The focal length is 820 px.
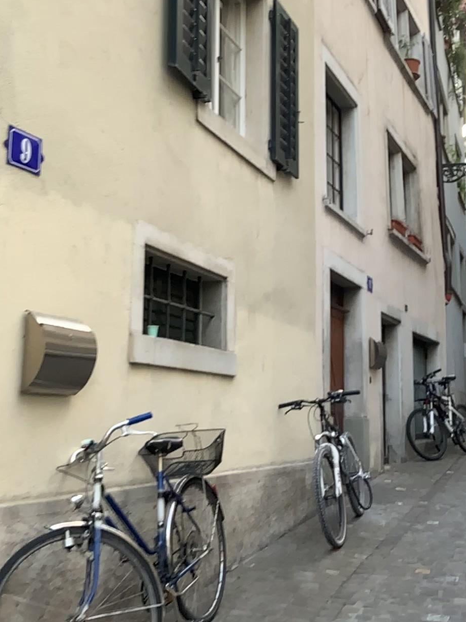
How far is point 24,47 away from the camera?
11.3 ft

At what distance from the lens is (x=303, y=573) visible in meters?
4.84

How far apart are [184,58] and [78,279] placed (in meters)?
1.73

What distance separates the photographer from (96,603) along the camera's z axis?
3764mm

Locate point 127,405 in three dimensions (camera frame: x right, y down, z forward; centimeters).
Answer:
(-52, 47, 412)

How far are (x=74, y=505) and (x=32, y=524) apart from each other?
0.21 meters

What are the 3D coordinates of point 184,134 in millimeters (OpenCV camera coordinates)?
(-286, -1050, 4852)

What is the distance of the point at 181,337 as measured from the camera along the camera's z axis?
4820 mm

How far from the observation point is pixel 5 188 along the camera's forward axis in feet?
10.8

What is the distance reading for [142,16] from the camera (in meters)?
4.39

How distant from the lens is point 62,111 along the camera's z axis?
12.0 ft

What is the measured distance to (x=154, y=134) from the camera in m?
4.49

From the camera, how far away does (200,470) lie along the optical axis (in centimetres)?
444

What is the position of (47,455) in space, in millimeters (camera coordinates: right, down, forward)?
(-771, 599, 3510)
